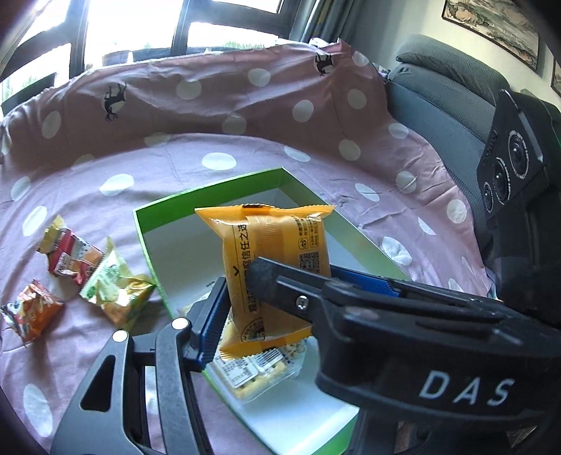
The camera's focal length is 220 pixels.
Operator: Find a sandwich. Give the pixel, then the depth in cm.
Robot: I can't see the sandwich here.
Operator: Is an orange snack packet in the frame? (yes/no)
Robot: yes
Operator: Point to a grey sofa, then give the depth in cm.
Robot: (438, 105), 53 cm
